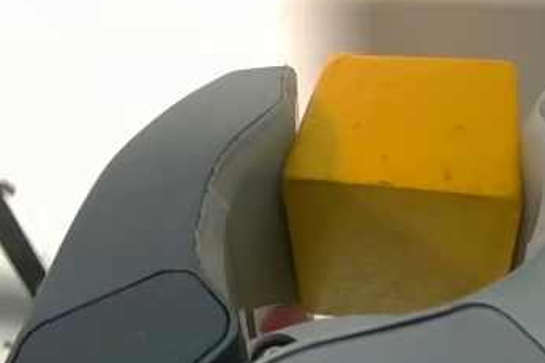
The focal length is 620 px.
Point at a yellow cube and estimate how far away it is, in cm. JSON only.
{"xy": [402, 175], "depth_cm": 10.0}
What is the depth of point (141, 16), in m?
0.197
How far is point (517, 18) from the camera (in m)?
0.169
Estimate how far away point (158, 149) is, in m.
0.095
